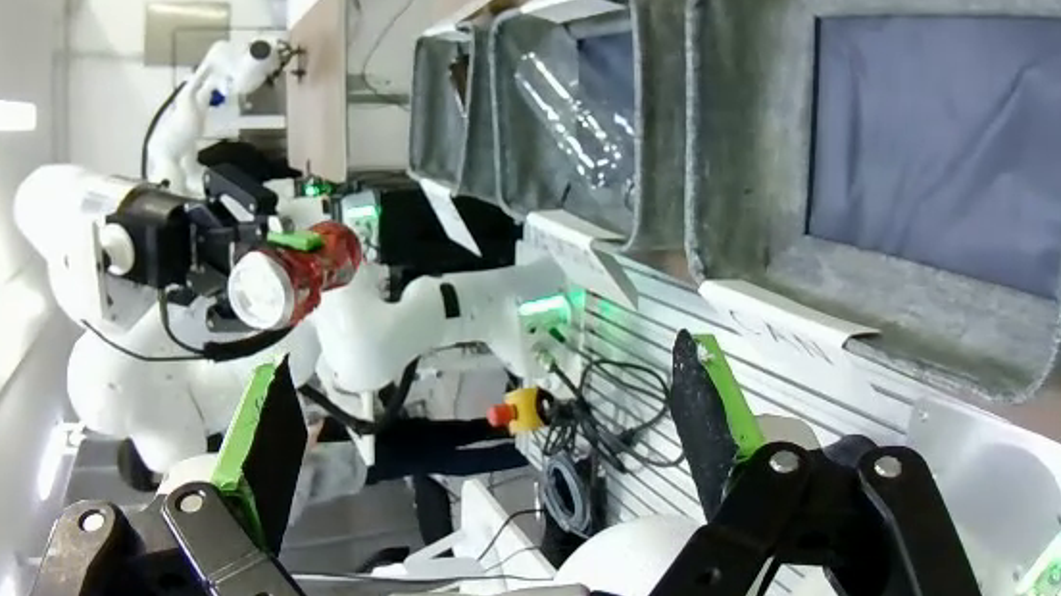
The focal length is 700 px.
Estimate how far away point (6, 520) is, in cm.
279.8
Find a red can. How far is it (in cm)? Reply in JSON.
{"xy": [277, 283], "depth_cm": 47.1}
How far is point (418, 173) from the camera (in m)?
1.053
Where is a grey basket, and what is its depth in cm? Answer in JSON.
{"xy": [962, 333], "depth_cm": 33.1}
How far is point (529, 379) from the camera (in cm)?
111.1
